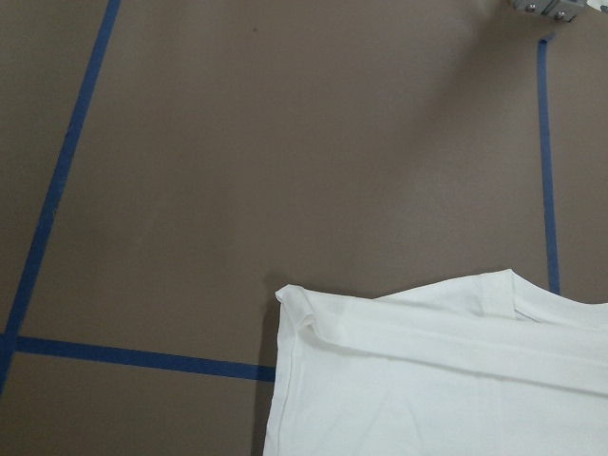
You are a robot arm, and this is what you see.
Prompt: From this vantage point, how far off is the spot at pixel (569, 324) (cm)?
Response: around 35.4 cm

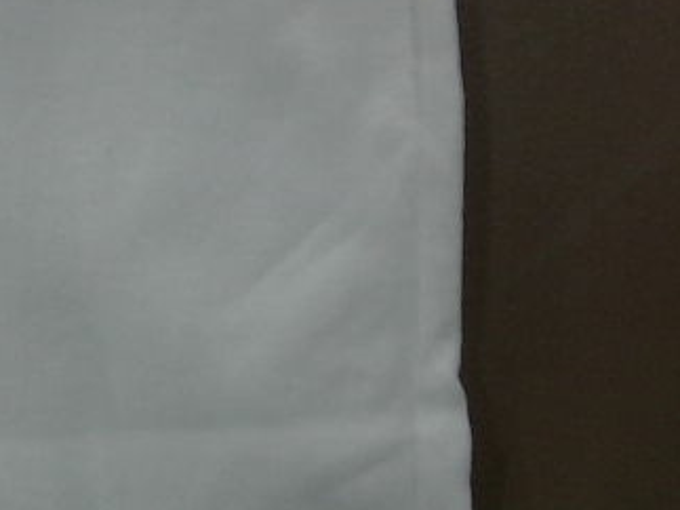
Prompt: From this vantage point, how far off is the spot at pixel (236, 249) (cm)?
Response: around 14.5 cm

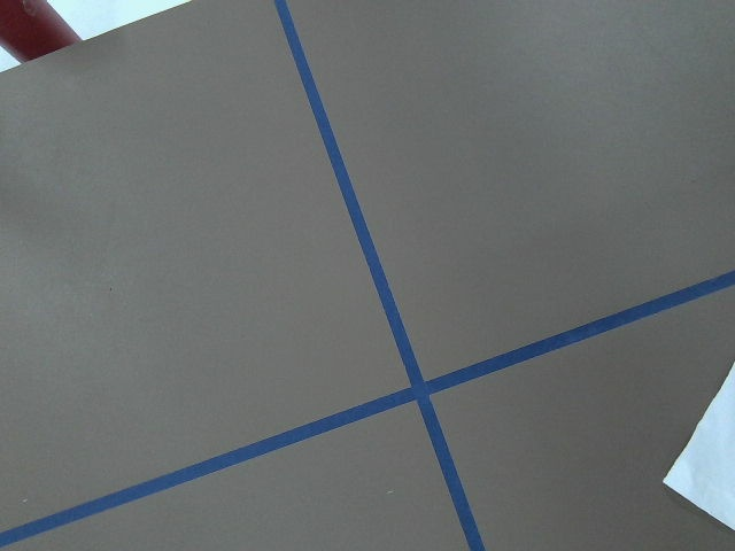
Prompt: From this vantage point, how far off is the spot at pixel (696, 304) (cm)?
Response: around 39.5 cm

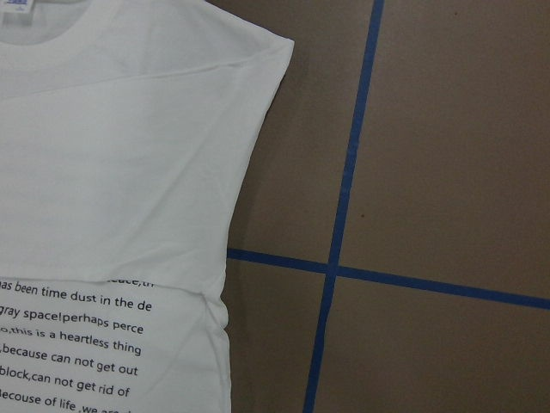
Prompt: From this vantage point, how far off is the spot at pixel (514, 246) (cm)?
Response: around 38.3 cm

